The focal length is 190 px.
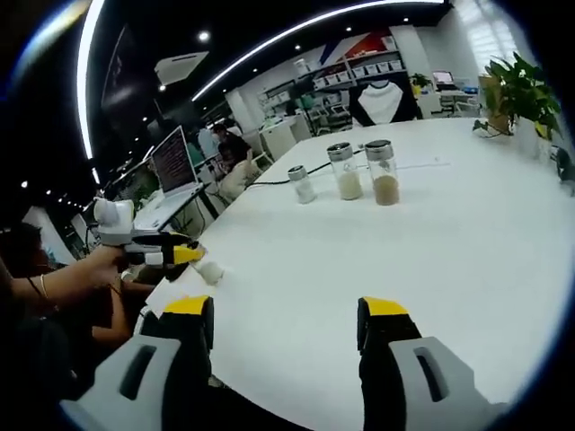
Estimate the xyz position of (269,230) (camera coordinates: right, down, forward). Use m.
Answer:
(-0.037, 0.036, 0.455)

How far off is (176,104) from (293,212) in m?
1.889

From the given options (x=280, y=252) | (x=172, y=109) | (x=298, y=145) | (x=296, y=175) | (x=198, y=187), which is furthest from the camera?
(x=172, y=109)

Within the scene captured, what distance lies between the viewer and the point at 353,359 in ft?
0.519

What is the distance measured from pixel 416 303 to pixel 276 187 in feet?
1.887

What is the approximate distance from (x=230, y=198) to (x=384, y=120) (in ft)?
5.715

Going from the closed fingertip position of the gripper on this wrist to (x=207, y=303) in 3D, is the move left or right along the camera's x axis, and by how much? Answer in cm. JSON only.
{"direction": "left", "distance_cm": 5.8}

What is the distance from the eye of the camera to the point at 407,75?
2742 mm

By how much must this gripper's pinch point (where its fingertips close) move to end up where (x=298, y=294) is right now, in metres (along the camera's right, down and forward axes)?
(0.009, 0.066, 0.145)

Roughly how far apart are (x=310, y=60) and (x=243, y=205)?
513.4 cm

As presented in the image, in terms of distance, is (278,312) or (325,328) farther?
(278,312)

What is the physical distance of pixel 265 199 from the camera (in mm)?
617

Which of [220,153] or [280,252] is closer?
[280,252]

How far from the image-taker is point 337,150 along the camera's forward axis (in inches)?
14.51

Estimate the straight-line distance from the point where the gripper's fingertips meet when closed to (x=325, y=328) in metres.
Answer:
0.128

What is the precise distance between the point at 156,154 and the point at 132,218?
679 millimetres

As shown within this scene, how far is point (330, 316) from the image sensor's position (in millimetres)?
220

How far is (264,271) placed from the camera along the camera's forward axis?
0.344 meters

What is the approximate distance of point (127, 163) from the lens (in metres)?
3.565

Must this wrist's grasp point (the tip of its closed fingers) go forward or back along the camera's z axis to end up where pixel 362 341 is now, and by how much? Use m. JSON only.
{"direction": "back", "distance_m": 0.050}

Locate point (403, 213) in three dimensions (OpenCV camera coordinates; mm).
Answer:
(228, -4, 313)

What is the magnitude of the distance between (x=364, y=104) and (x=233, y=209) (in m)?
1.032

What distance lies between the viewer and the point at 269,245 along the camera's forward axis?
0.407 m

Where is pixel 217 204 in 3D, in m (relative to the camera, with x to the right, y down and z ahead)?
(-0.781, -0.129, 2.099)

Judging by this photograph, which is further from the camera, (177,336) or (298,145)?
(298,145)

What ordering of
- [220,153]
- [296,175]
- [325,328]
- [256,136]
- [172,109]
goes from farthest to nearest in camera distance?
[256,136] > [220,153] > [172,109] > [296,175] > [325,328]

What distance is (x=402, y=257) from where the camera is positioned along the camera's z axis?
0.796ft
